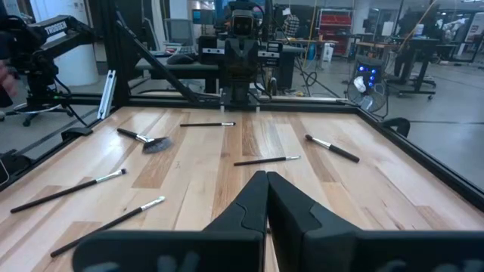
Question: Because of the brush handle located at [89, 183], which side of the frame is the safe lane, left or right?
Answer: right

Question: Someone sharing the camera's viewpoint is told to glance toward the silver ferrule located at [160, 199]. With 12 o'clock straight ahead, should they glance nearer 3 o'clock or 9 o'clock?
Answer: 9 o'clock

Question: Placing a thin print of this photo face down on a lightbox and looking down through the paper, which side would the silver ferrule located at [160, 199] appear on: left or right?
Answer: right

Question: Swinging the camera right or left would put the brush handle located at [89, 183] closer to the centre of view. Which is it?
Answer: left

